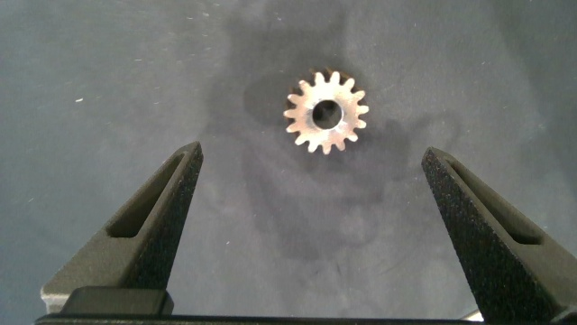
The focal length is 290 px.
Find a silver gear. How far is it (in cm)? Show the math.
Position in the image: (334, 91)
Edges: (284, 115), (368, 110)
Apparent span = √((368 − 284)² + (115 − 110)²) = 84 px
Real span ≈ 4.2 cm
Depth = focal length × real span ÷ apparent span = 290 × 4.2 ÷ 84 = 14.5 cm
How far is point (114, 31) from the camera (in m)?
0.150
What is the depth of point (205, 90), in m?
0.164
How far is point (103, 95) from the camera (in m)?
0.162
